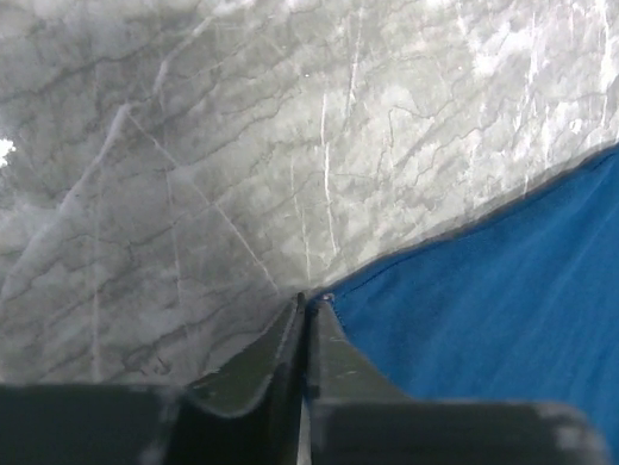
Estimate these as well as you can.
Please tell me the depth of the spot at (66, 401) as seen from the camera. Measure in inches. 1.3 inches.
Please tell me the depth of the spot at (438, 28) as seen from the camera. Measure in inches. 6.1 inches.
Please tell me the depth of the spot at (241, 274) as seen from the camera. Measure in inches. 5.6 inches.
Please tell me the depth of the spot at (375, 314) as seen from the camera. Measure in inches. 6.4 inches.
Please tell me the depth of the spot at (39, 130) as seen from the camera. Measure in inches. 4.5 inches.
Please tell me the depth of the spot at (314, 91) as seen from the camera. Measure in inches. 5.6 inches.
